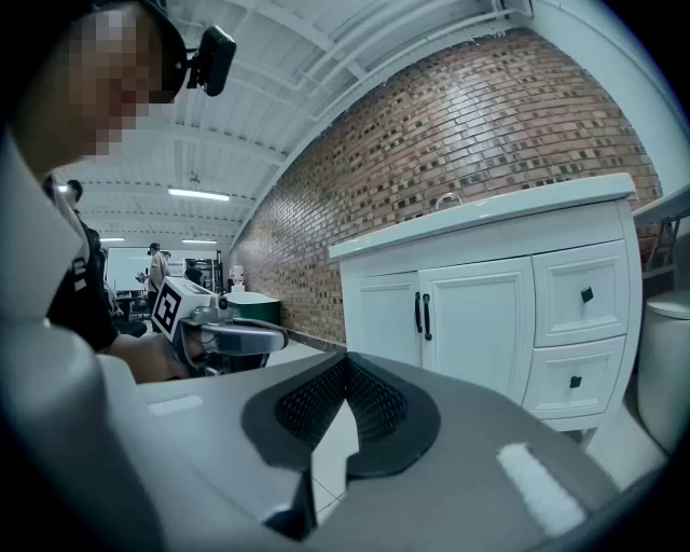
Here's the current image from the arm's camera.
* **the point at (423, 271)–the doors at (453, 323) distance:** 0.17 m.
* **camera-nearest of the doors at (453, 323) and the point at (374, 124):** The doors at (453, 323).
* **the point at (423, 271) z-depth:** 0.45 m.
* **measured depth of the point at (301, 152):** 1.92 m.
